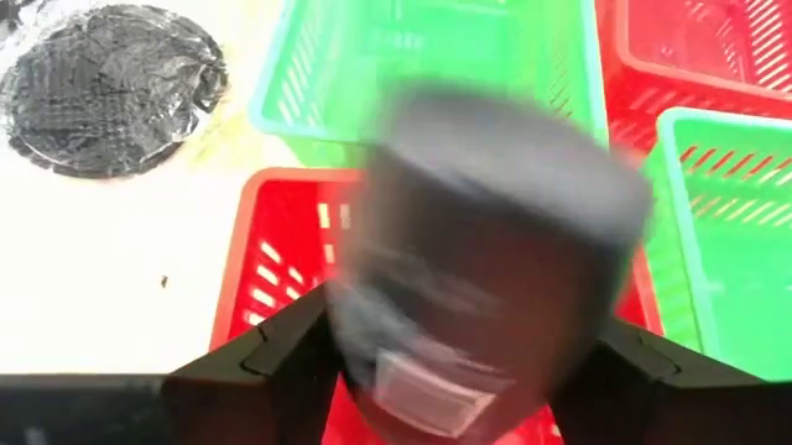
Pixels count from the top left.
viewer distance to the dark roll-on bottle at pixel (x=501, y=209): 1.9 inches.
the red basket at pixel (x=292, y=208) horizontal side vs hand: Left.
wrist image vertical delta from the tool axis to the dark roll-on bottle at pixel (x=501, y=209): Up 1.6 inches.
lateral and vertical end effector move to the green basket at pixel (x=510, y=47): Right 2.0 inches, then up 2.7 inches.
